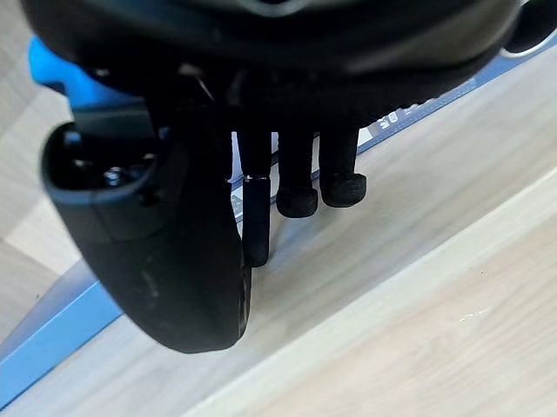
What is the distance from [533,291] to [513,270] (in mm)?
11

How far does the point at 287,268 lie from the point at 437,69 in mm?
109

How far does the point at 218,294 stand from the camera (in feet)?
0.229

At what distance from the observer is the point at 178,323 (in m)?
0.067

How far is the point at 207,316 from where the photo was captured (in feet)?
0.230

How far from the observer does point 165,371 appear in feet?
0.468

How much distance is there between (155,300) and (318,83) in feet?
0.190

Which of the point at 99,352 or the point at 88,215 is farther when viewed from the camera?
the point at 99,352

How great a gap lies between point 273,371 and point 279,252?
0.060 m

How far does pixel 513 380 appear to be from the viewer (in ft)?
0.324

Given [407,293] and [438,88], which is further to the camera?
[407,293]

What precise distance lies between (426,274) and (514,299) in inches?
1.39

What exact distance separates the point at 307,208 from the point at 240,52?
82mm

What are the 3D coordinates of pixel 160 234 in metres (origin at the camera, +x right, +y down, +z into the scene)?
(-0.024, 0.005, 0.052)

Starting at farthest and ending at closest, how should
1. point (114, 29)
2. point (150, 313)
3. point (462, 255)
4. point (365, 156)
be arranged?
point (365, 156) > point (462, 255) > point (150, 313) > point (114, 29)

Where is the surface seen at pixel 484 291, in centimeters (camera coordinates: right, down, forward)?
(7.9, 3.2, 10.3)

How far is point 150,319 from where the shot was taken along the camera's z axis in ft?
0.210

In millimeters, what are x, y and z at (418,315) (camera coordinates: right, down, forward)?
(54, 42, 106)

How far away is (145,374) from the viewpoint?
15.0 cm

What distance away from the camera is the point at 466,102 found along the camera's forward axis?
16.1 cm

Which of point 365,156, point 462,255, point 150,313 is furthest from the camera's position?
point 365,156

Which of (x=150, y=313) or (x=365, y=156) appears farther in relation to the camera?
(x=365, y=156)

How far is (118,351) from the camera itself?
0.577 ft
